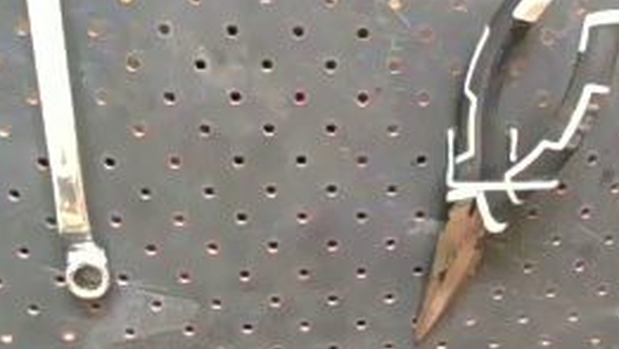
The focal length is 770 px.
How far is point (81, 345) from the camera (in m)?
0.342
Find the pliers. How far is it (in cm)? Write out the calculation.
Location: (506, 162)
Edges: (447, 141), (545, 189)
Span in pixels = √((545 - 447)² + (189 - 141)²) = 109 px
Actual span ≈ 4.8 cm
Depth = focal length × actual span / span in pixels = 770 × 4.8 / 109 = 33.9 cm
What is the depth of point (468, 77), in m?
0.321
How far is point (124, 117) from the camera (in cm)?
30.8
